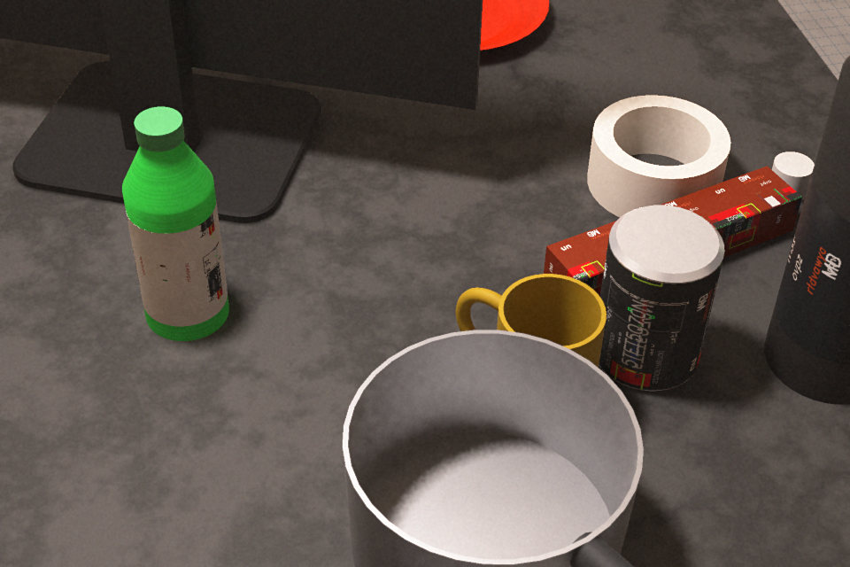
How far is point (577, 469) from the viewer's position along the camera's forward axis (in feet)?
2.78

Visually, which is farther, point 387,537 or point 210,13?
point 210,13

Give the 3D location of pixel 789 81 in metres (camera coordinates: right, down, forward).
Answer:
(0.322, -0.179, 1.169)

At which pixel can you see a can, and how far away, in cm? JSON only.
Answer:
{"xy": [658, 295], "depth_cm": 83.5}

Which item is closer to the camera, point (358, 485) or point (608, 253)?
point (358, 485)

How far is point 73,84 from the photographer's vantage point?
44.51 inches

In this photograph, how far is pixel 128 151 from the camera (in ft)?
3.50

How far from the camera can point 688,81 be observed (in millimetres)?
1165

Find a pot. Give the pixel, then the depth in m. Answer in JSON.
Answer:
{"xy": [490, 457], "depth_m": 0.854}

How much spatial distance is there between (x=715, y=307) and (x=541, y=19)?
363 mm

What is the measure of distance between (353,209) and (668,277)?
299mm

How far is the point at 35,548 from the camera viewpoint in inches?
31.59

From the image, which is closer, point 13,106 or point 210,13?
point 210,13

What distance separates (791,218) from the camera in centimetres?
101.1

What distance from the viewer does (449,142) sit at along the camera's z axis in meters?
1.10

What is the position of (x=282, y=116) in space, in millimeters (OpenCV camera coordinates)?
(-119, -139, 1103)

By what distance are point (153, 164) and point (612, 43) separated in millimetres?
524

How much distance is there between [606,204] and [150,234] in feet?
1.20

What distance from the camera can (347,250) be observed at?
1000mm
